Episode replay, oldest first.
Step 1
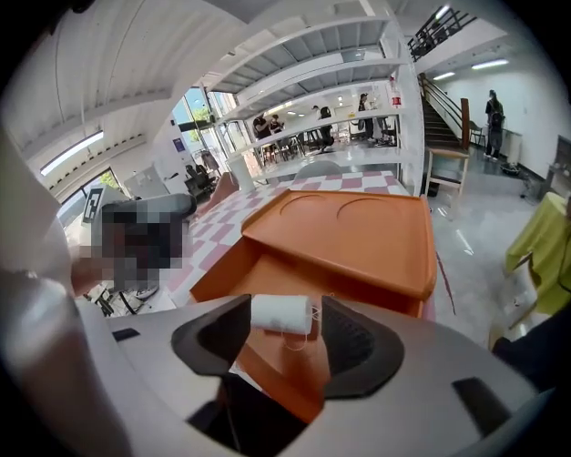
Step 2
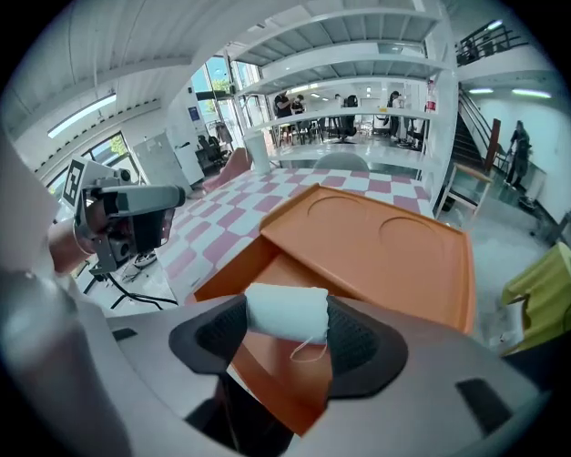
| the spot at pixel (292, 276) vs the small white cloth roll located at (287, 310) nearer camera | The small white cloth roll located at (287, 310). |
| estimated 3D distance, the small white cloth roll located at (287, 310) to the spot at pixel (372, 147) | 1.876 m. |
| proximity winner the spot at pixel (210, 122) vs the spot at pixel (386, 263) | The spot at pixel (386, 263). |
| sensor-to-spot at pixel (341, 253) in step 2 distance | 0.134 m. |
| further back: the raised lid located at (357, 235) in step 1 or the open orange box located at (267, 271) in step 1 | The open orange box. |
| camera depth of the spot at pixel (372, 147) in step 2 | 1.305 m. |
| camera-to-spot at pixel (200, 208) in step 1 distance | 1.663 m. |
